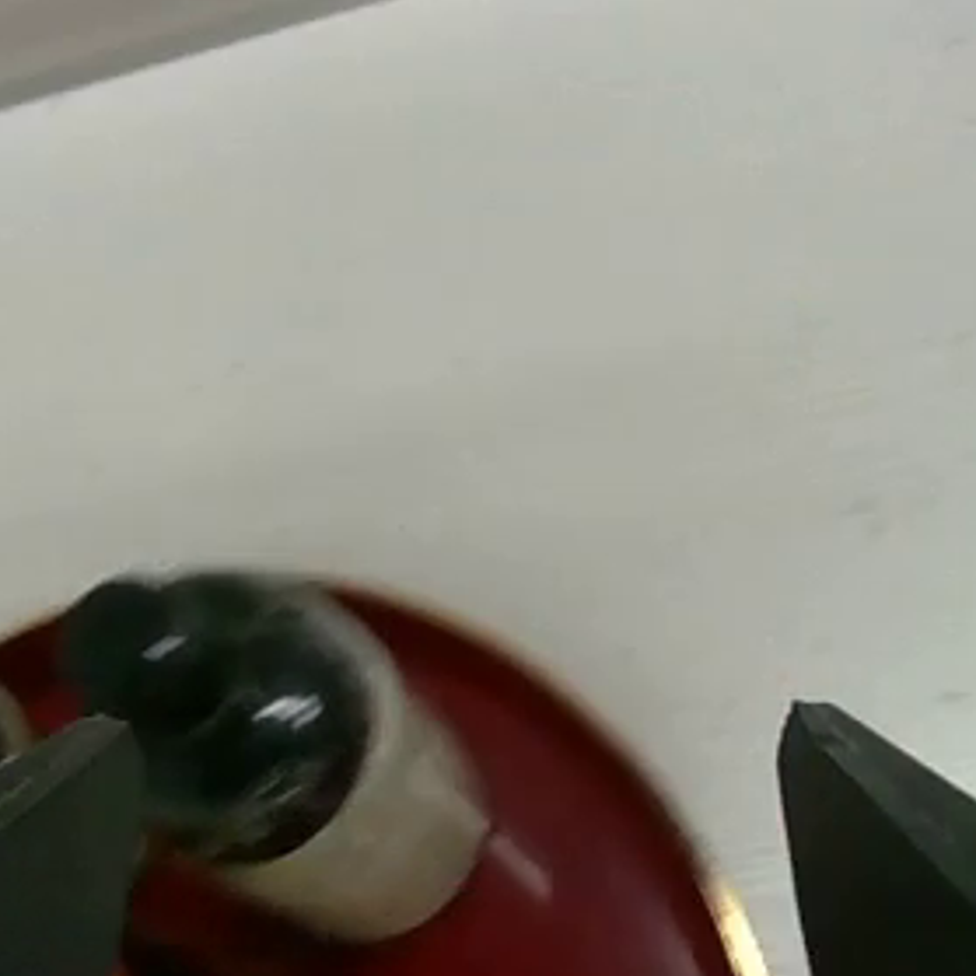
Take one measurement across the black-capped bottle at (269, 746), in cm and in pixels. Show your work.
Real span ≈ 5.4 cm
Edge pixels: (164, 827), (387, 658)
Span in pixels = √((387 − 164)² + (827 − 658)²) = 280 px
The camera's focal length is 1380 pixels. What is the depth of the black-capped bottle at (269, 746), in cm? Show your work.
Distance from the camera = focal length × real span / span in pixels = 1380 × 5.4 / 280 = 26.6 cm
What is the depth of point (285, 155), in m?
0.477
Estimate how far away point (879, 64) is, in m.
0.437
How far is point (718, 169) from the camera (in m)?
0.435
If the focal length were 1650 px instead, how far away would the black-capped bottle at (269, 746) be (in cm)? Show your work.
Distance from the camera = focal length × real span / span in pixels = 1650 × 5.4 / 280 = 31.8 cm
